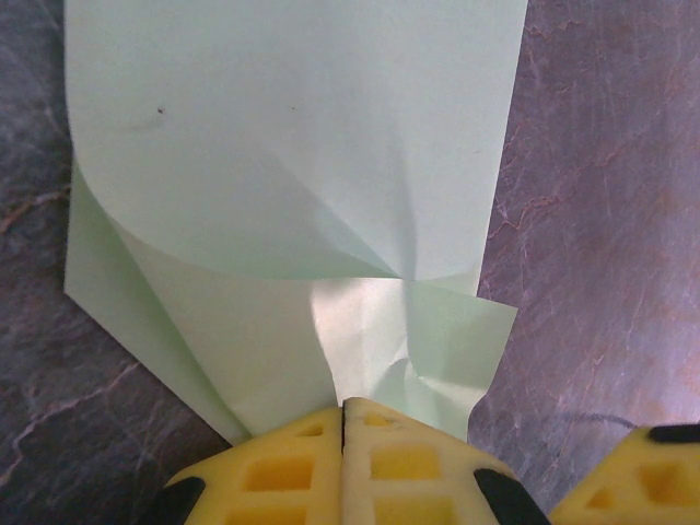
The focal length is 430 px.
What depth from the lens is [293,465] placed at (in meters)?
0.07

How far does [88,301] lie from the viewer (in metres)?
0.06

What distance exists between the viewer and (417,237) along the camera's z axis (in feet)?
0.35

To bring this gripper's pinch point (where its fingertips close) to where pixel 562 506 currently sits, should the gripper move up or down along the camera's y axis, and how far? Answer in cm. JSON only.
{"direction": "down", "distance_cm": 1.9}

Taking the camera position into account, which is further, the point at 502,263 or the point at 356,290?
the point at 502,263

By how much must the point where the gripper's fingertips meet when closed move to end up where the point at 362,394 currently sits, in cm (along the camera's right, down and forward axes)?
(0.3, -0.5, 0.5)

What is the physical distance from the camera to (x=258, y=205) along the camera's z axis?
7.7 cm

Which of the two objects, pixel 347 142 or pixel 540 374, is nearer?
pixel 347 142

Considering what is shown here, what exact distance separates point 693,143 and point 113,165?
346 mm

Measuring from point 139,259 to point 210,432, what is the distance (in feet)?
0.11

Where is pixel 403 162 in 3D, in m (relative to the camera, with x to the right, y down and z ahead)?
(0.014, -0.024, 0.100)

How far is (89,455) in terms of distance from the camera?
6.3 cm

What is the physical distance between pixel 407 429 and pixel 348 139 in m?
0.06

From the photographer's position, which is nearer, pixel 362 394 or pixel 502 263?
pixel 362 394

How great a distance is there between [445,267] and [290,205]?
0.05 meters

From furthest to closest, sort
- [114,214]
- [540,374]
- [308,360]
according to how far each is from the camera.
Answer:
[540,374], [308,360], [114,214]

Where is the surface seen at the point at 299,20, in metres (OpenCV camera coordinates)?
(-0.008, -0.045, 0.078)

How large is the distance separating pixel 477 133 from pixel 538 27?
4.9 cm

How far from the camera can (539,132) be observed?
0.466ft

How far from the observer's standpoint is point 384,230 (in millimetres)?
99

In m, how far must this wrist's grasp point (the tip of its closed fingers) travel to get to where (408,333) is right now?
0.03

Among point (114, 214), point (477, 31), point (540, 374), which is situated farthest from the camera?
point (540, 374)

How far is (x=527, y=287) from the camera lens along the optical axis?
0.15 meters

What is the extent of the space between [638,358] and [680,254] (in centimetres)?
9.3

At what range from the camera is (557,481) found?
0.591 feet

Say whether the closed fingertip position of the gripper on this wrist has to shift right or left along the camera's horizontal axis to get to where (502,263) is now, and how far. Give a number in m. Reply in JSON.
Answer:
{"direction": "right", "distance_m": 0.048}

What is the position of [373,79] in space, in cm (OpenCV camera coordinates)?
(0.6, -3.9, 9.2)
